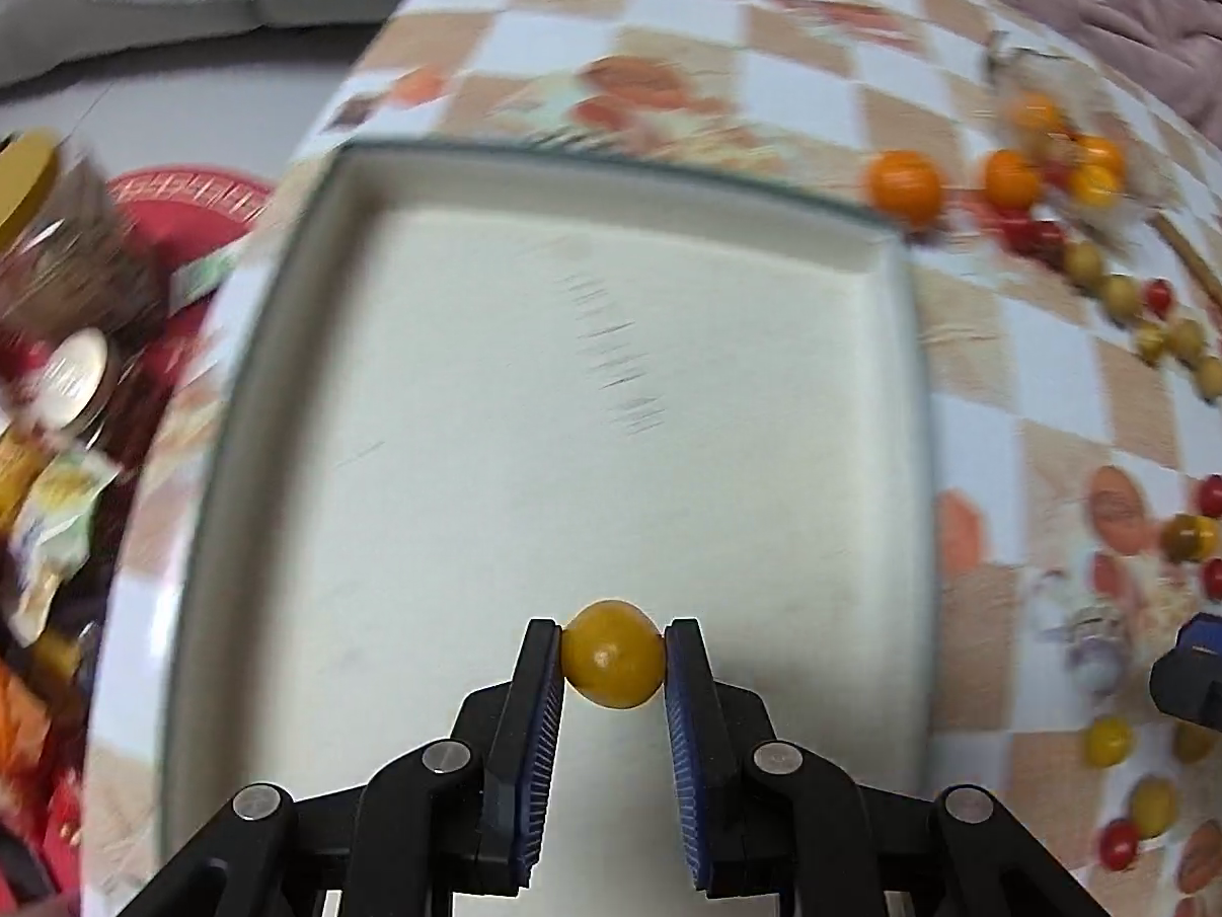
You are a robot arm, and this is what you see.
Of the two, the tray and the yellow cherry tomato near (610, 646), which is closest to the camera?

The closer one is the yellow cherry tomato.

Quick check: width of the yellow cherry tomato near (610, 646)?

Approximately 2.0 centimeters.

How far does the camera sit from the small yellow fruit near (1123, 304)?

Approximately 23.3 centimeters.

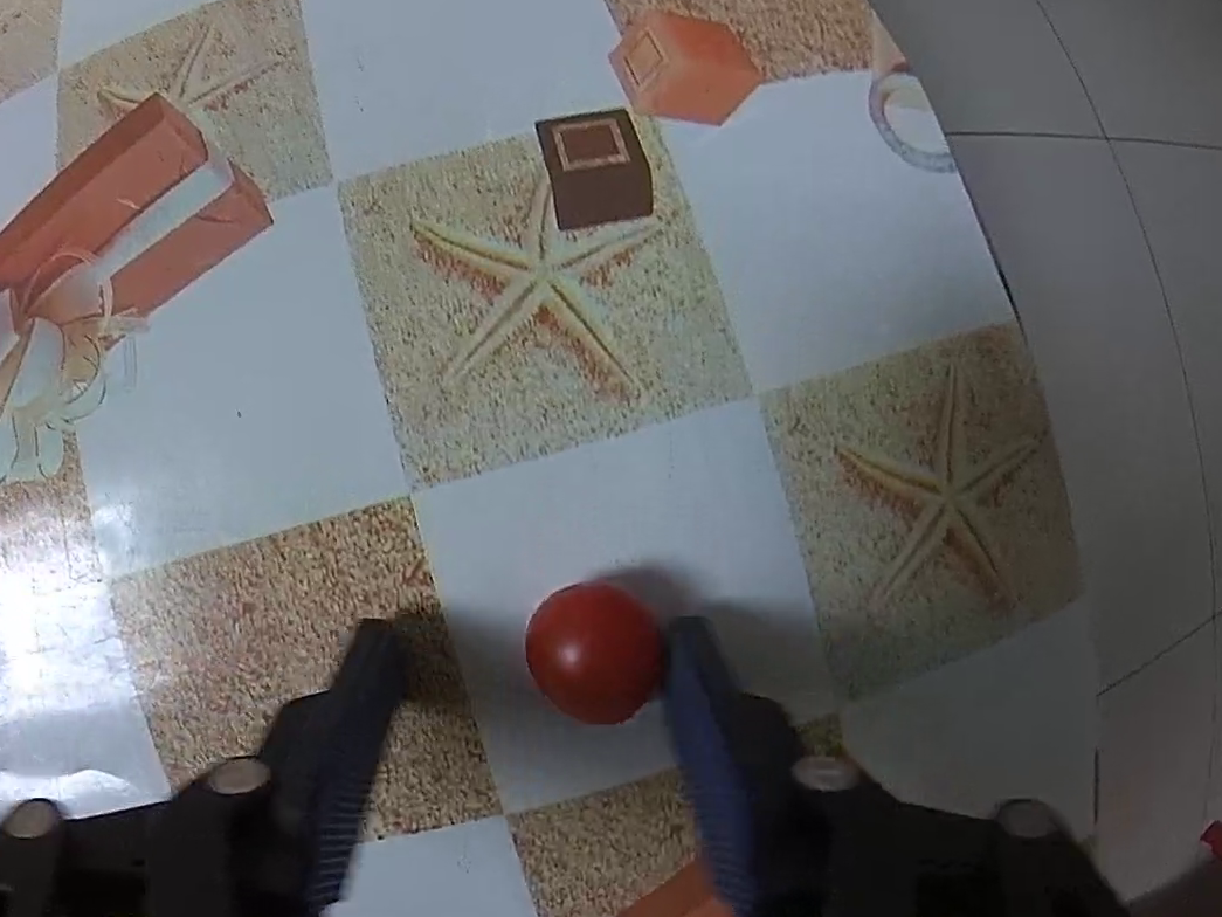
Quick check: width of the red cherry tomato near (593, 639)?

Approximately 2.2 centimeters.

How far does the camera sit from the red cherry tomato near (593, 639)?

Approximately 10.7 centimeters.

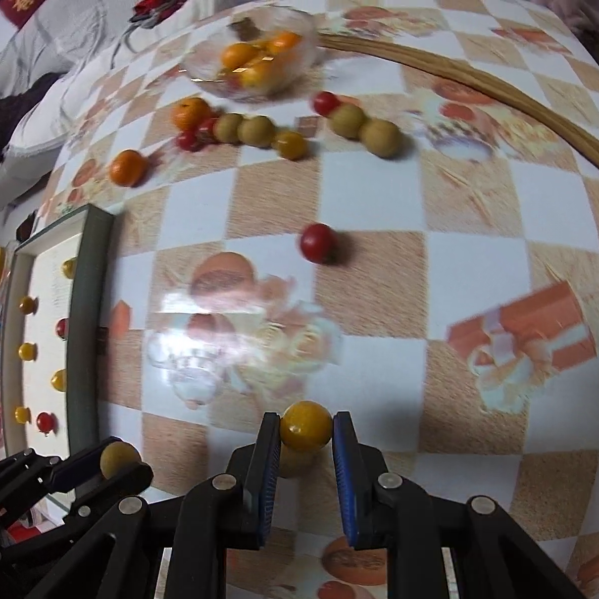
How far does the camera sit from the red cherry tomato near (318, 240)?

Approximately 16.5 centimeters.

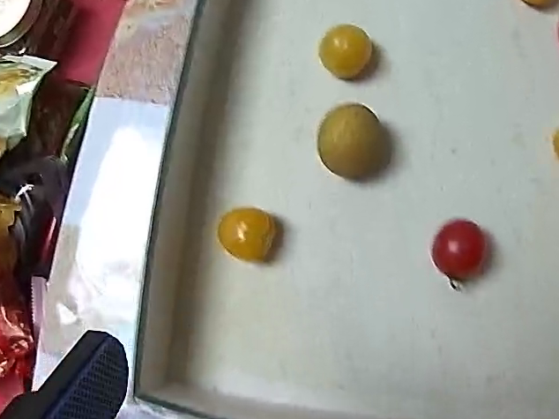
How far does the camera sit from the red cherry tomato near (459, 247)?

Approximately 19.9 centimeters.

